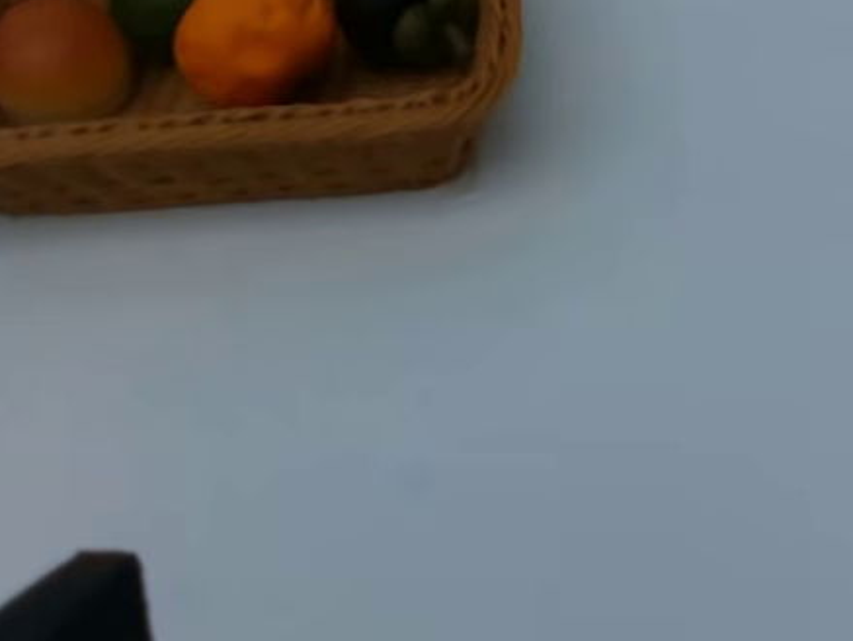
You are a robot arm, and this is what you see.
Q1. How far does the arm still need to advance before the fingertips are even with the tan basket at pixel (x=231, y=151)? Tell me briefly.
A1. 38.4 cm or so.

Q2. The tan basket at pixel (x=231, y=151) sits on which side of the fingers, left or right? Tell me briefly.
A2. My answer: left.

